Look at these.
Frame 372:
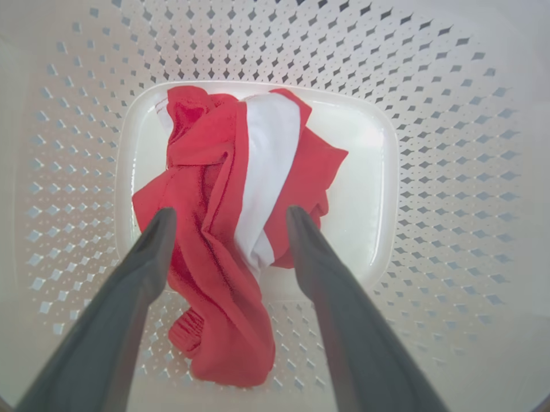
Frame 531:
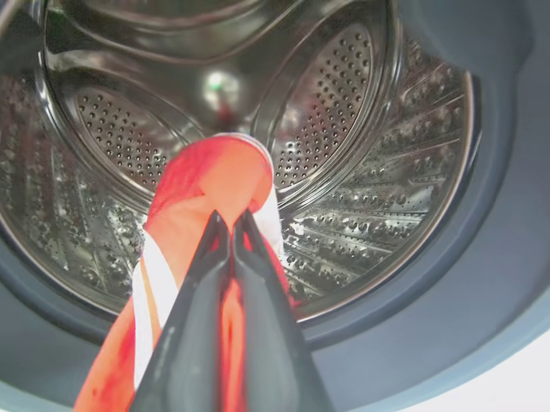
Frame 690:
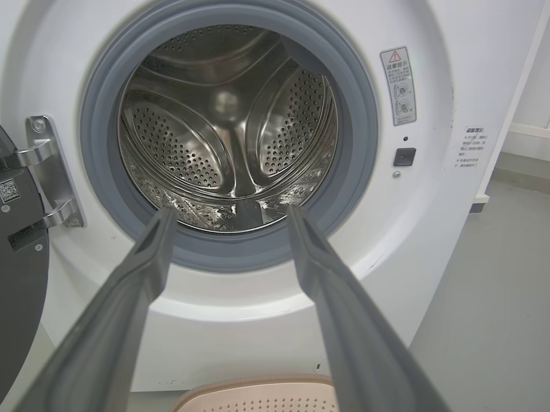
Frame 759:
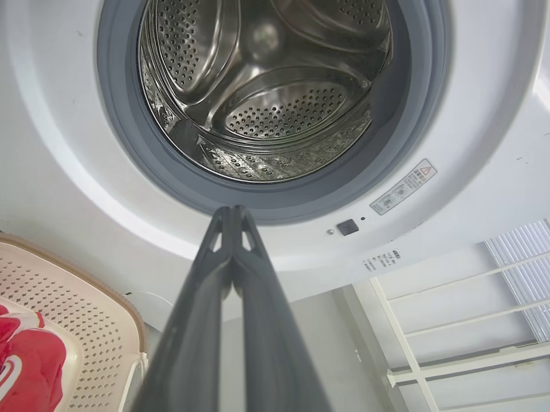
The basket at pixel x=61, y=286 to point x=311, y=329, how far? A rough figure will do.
Approximately 105 centimetres
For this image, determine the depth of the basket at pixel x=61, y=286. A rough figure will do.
Approximately 38 centimetres
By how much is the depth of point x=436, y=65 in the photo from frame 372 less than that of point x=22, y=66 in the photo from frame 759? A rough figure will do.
5 centimetres
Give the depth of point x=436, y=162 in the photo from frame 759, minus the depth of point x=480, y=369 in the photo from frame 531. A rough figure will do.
15 centimetres
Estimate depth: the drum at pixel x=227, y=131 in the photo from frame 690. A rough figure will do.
Approximately 73 centimetres
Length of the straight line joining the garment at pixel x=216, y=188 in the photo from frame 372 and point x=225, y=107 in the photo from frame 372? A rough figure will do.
Approximately 6 centimetres
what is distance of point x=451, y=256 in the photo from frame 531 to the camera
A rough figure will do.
Approximately 22 centimetres
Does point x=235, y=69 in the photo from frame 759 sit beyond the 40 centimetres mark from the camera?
Yes
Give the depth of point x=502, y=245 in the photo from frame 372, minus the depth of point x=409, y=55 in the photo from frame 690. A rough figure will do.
-11 centimetres
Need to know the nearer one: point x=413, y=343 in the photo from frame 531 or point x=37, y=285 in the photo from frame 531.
Point x=37, y=285 in the photo from frame 531
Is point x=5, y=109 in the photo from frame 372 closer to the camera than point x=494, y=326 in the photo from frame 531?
Yes
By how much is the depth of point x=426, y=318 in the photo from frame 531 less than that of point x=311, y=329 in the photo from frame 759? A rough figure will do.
101 centimetres
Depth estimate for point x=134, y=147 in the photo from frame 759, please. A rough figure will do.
Approximately 32 centimetres
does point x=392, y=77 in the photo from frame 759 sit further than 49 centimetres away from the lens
No
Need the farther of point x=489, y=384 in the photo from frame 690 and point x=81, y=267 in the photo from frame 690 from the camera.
Point x=489, y=384 in the photo from frame 690
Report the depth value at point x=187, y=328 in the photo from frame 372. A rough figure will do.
Approximately 16 centimetres
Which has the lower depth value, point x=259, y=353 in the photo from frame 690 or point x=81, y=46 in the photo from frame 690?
Point x=81, y=46 in the photo from frame 690
